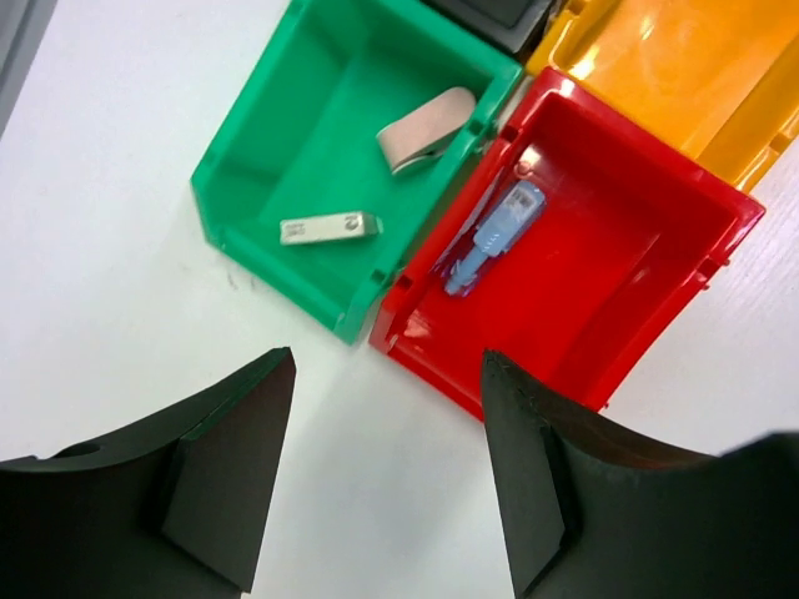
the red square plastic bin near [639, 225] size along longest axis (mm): 177
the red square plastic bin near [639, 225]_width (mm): 117
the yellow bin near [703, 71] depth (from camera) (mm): 285
